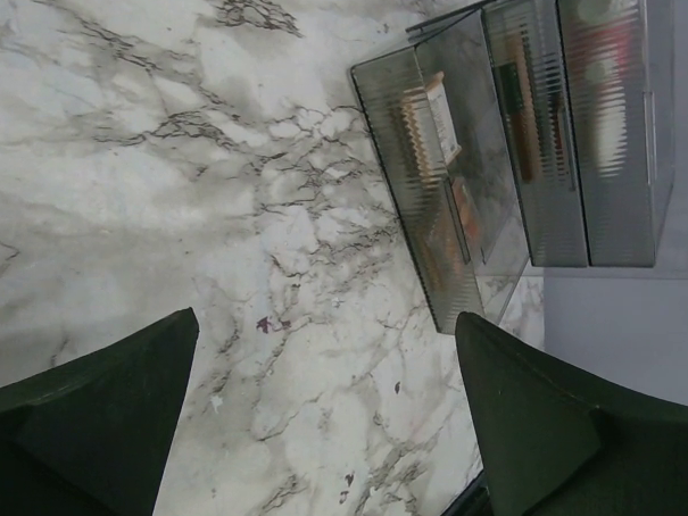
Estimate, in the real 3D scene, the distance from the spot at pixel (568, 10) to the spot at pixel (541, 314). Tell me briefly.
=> Close to 490 millimeters.
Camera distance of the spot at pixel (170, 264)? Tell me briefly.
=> Somewhere near 196 millimeters.
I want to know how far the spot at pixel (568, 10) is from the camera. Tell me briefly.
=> It's about 304 millimeters away.
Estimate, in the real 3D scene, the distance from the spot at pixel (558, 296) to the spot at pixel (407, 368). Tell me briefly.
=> About 470 millimeters, straight-line.
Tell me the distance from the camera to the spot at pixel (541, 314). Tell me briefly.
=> That's 691 millimeters.
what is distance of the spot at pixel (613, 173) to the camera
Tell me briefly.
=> I'd say 347 millimeters.
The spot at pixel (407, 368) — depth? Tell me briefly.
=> I'd estimate 361 millimeters.
